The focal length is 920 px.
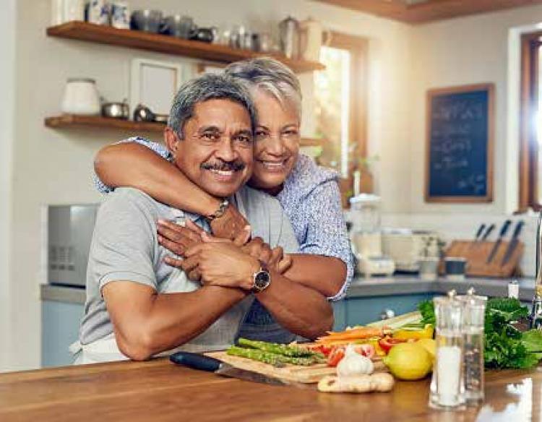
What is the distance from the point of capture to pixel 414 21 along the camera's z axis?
229 inches

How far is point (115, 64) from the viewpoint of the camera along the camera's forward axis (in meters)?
4.30

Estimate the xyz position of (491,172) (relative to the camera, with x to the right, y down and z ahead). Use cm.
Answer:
(130, -23, 539)

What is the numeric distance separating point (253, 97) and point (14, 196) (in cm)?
194

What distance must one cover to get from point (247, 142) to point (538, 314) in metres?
0.80

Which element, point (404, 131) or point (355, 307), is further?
point (404, 131)

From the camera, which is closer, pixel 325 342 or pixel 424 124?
pixel 325 342

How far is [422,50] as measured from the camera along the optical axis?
585 cm

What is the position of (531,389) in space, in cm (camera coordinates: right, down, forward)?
(47, 32, 166)

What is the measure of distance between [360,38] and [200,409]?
14.8 feet

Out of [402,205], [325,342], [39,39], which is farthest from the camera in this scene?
[402,205]

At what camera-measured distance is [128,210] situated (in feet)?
6.83

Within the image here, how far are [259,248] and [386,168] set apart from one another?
3724mm

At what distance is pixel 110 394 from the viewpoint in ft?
4.95

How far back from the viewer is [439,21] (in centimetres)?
573

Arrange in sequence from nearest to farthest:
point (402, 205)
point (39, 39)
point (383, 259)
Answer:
point (39, 39), point (383, 259), point (402, 205)

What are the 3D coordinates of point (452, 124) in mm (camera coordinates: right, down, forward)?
(1115, -532, 5641)

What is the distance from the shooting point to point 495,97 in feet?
17.7

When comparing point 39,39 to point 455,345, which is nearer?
point 455,345

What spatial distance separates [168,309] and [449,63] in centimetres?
413

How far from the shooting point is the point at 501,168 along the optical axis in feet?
17.6

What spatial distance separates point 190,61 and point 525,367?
10.1 ft

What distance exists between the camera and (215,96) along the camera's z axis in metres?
2.16
